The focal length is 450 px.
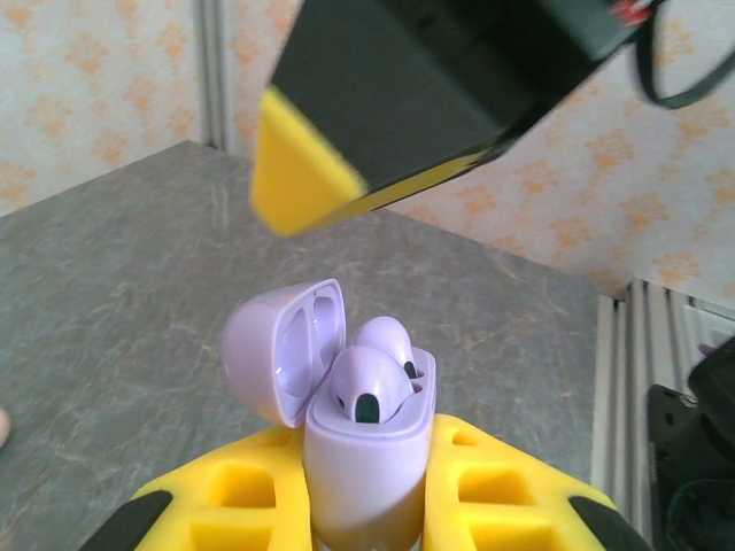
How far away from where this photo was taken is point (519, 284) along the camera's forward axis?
588mm

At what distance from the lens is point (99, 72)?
23.69 inches

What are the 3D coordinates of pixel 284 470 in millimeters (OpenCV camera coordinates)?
(-12, 29, 68)

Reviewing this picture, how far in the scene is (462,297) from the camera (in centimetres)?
54.9

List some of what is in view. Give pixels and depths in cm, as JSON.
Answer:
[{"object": "lid", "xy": [281, 344], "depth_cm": 7.4}]

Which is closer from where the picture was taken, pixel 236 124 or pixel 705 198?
pixel 705 198

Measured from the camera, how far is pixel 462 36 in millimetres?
105

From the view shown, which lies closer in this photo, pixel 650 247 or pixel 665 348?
pixel 665 348

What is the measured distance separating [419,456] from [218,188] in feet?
2.179

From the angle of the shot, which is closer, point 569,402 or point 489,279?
point 569,402

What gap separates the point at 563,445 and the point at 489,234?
370 millimetres

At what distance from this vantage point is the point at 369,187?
0.109 metres

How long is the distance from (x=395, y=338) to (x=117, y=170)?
71.7cm

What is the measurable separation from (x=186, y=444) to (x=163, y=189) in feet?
1.371

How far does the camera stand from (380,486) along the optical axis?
0.065m

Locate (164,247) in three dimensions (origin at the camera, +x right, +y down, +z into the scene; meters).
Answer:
(-0.238, -0.035, 0.544)

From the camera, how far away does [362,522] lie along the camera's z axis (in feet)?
0.217

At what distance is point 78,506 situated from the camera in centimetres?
30.8
